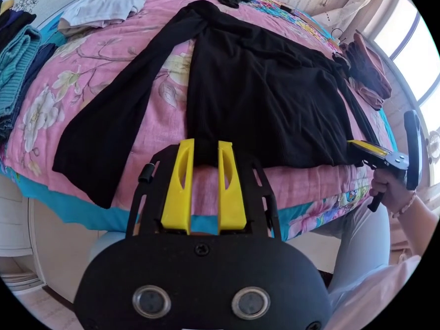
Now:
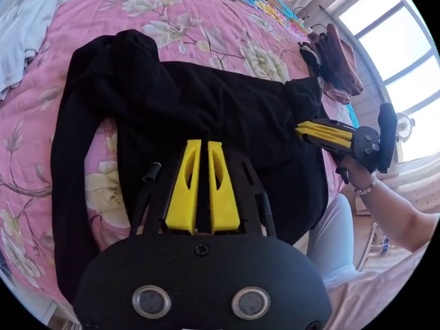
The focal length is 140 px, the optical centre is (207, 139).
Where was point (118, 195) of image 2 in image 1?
[188, 68]
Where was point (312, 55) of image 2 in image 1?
[342, 60]
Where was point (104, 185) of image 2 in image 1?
[180, 62]
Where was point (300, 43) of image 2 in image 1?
[334, 53]
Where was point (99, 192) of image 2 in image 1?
[174, 64]
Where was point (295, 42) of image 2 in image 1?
[329, 52]
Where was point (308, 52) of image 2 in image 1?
[340, 58]
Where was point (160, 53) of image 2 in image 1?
hidden
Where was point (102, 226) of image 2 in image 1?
[165, 80]
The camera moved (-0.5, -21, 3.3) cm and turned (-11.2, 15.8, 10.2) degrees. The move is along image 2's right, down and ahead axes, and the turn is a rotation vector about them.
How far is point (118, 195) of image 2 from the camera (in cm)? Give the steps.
Match in image 1: (188, 68)
Lens distortion: too large to triangulate
Estimated depth ~ 13.8 cm
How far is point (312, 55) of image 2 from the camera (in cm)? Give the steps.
Match in image 1: (342, 60)
Lens distortion: too large to triangulate
Estimated depth ~ 44.7 cm
